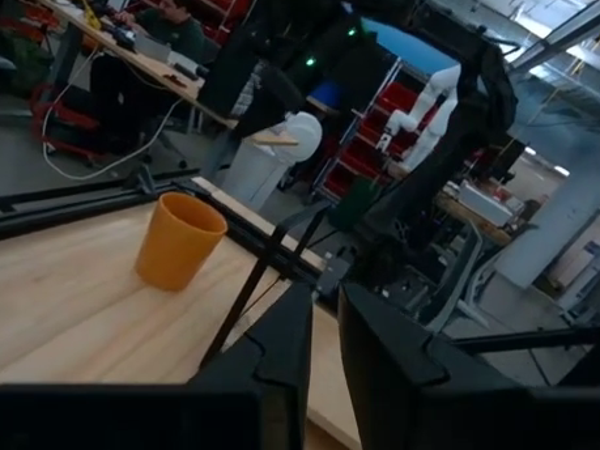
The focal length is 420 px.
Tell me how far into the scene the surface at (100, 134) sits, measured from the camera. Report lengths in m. Roughly 2.55 m from the viewpoint.
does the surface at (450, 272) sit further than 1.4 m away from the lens yes
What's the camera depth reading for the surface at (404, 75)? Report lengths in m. Estimated at 3.57 m.
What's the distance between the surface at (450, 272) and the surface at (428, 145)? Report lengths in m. I get 0.74 m.
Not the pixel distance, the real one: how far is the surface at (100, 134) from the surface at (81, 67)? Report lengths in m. Close to 0.58 m.
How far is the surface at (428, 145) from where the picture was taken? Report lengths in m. I'd say 2.36 m.
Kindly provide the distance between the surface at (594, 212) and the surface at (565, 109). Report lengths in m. It's about 1.11 m.
